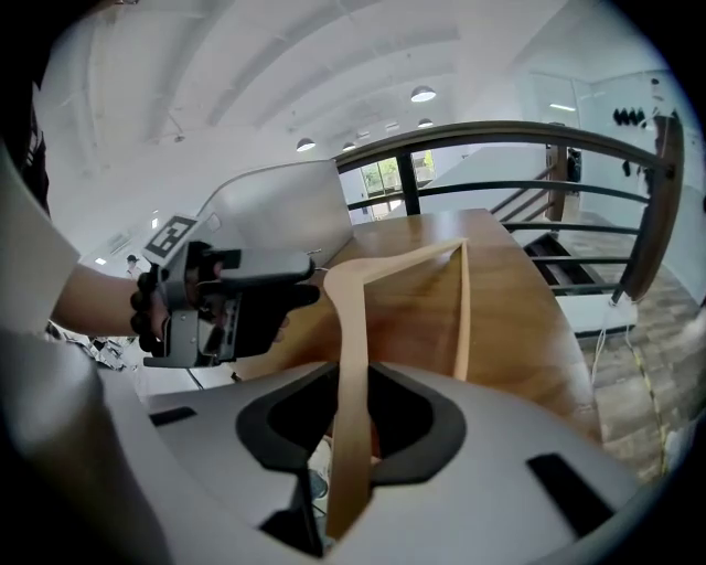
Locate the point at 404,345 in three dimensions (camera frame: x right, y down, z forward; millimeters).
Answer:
(52, 65, 153)

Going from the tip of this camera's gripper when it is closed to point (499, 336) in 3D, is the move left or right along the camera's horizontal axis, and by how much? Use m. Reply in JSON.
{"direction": "right", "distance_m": 0.147}

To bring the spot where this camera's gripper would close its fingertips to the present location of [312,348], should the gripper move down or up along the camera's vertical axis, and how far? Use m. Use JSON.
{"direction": "down", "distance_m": 0.030}

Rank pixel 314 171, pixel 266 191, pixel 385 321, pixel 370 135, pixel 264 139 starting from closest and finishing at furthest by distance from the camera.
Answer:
pixel 385 321 < pixel 266 191 < pixel 314 171 < pixel 264 139 < pixel 370 135

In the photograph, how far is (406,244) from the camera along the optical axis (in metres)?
0.365

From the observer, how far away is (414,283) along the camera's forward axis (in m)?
0.227

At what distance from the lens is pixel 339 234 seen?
17.41 inches

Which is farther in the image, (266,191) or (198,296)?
(266,191)

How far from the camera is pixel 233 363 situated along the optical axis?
0.657ft

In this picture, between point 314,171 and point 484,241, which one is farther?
point 314,171

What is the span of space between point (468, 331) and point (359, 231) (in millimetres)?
470

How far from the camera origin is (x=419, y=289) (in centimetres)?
21.3

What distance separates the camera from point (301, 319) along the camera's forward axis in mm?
239

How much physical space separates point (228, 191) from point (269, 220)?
0.265ft

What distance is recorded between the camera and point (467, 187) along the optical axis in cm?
52.1

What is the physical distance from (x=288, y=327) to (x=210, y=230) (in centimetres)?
26.8

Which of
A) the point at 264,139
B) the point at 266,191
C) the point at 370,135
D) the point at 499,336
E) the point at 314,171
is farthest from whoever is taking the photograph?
the point at 370,135

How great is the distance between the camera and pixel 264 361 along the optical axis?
0.192 meters

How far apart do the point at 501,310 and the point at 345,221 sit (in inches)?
16.75

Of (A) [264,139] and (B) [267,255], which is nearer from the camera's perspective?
(B) [267,255]

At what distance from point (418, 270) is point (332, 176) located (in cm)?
33.4

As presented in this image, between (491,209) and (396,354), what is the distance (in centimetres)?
227.5

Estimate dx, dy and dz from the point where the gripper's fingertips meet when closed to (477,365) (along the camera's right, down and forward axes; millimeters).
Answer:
(122, 26, 15)

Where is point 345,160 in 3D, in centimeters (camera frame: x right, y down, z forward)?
(-2.6, -51.1, 62.0)

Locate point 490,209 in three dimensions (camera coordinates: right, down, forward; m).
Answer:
(1.619, -0.828, 1.517)

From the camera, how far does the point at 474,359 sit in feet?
0.401

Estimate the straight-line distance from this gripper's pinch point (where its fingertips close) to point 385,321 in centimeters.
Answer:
9.1
